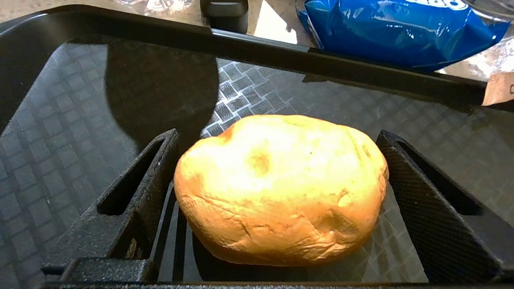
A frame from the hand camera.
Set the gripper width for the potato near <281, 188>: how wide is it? 7.5 cm
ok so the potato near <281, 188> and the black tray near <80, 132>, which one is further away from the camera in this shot The black tray
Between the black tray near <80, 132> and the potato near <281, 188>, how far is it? 12.3 cm
